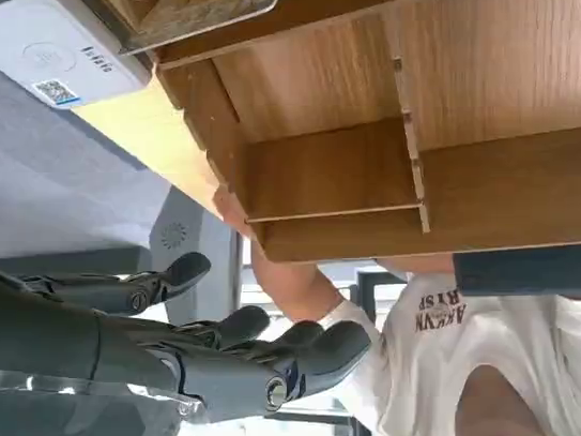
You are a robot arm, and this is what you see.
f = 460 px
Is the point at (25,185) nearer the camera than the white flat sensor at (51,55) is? nope
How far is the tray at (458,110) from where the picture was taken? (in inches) 10.1 in
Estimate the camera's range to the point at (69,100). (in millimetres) 310 mm
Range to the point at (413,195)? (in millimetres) 244 mm
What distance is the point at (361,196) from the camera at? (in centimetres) 25.4 cm
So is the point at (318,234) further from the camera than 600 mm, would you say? nope
